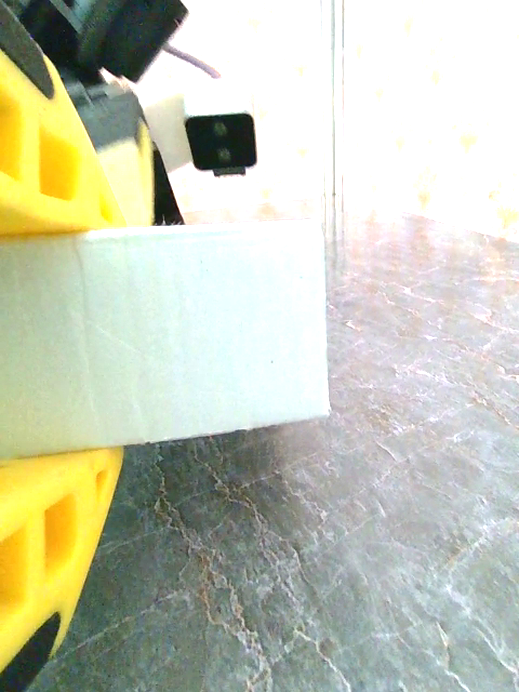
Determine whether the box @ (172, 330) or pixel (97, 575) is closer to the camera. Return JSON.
{"value": "box @ (172, 330)"}
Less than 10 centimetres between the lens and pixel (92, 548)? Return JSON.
{"value": true}
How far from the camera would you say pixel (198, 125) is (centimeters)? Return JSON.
{"value_cm": 24.5}
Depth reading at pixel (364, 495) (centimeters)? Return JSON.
{"value_cm": 12.7}
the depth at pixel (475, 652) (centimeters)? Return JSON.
{"value_cm": 8.7}
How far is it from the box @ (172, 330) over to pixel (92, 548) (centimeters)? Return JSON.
{"value_cm": 4.1}
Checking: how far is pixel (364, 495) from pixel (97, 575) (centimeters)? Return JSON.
{"value_cm": 7.8}
